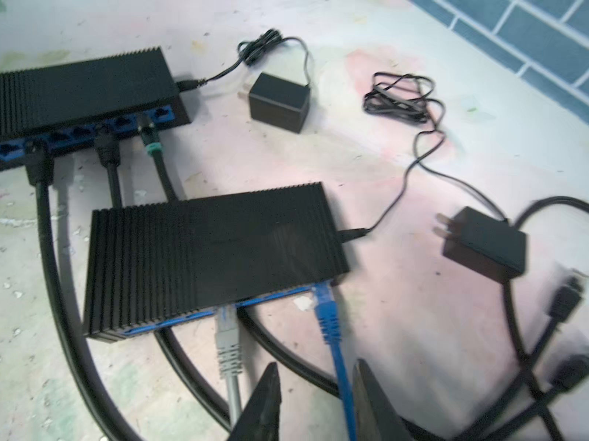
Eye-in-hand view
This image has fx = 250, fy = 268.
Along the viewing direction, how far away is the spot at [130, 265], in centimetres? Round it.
14cm
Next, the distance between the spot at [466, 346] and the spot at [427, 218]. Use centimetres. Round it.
9cm
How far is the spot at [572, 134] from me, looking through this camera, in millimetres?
272mm
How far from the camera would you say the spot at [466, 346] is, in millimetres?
160mm
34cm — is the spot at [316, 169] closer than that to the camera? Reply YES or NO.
YES
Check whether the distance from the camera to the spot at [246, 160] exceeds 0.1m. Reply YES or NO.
YES
